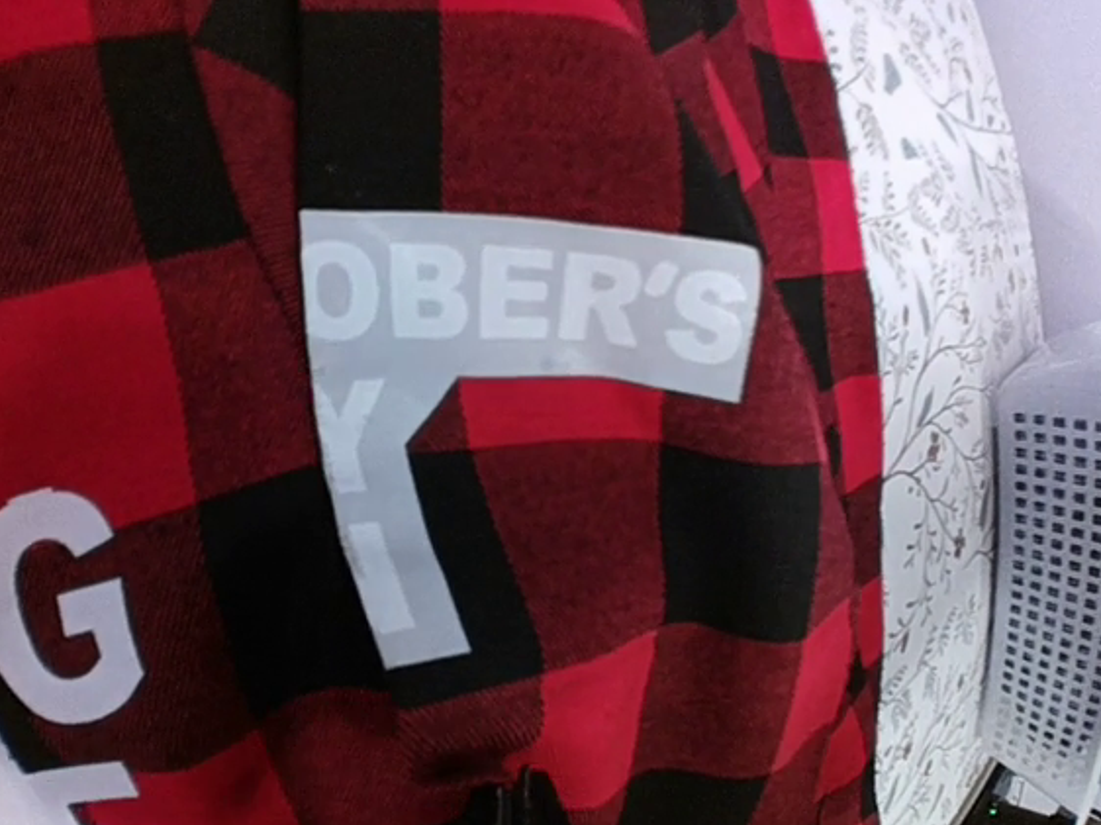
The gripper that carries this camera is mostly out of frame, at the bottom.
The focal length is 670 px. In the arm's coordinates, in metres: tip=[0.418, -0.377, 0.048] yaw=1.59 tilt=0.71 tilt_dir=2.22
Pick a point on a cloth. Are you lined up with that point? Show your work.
Cloth: at (620, 114)
Going straight down, the gripper lands at: (457, 753)
Offset right in the picture ≈ 0.027 m
Offset up in the picture ≈ 0.111 m
Picture right, in the arm's axes = (cos(yaw), sin(yaw)) = (cos(1.59), sin(1.59)) = (-0.019, 1.000)
Picture up, in the arm's axes = (-sin(yaw), cos(yaw)) = (-1.000, -0.019)
Move = offset right × picture right + offset up × picture up = 0.027 × (-0.019, 1.000) + 0.111 × (-1.000, -0.019) = (-0.112, 0.025) m
Goal = tip + move = (0.418, -0.377) + (-0.112, 0.025) = (0.306, -0.352) m
Length of the move = √((-0.112)² + 0.025²) = 0.115 m
Lined up (within 0.02 m)? 0.115 ≥ 0.02, so no
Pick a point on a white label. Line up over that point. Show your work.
White label: at (420, 300)
Going straight down, the gripper lands at: (457, 753)
Offset right in the picture ≈ -0.004 m
Offset up in the picture ≈ 0.076 m
Picture right, in the arm's axes = (cos(yaw), sin(yaw)) = (cos(1.59), sin(1.59)) = (-0.019, 1.000)
Picture up, in the arm's axes = (-sin(yaw), cos(yaw)) = (-1.000, -0.019)
Move = offset right × picture right + offset up × picture up = -0.004 × (-0.019, 1.000) + 0.076 × (-1.000, -0.019) = (-0.076, -0.005) m
Goal = tip + move = (0.418, -0.377) + (-0.076, -0.005) = (0.342, -0.382) m
Length of the move = √((-0.076)² + (-0.005)²) = 0.076 m
Lined up to begin with (within 0.02 m)? 0.076 ≥ 0.02, so no
